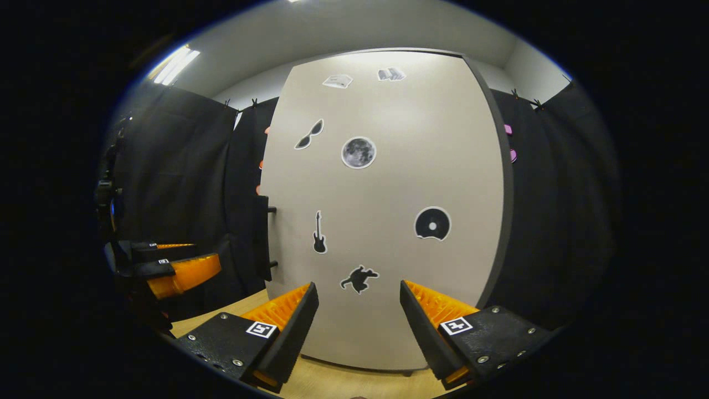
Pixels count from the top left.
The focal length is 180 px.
distance from camera to the door seen at (398, 183)?
=> 8.7 inches.
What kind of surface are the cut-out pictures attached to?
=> They are on a large, flat, pale panel that looks like a door.
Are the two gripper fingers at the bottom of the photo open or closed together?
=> The gripper fingers are open, with a gap between them.
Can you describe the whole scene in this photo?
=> A fisheye view shows a large pale panel decorated with cut-out pictures, including a guitar, a moon and sunglasses. Black curtains hang on both sides, and black and orange gripper fingers reach in from the bottom.
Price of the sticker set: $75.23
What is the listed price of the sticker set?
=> $75.23
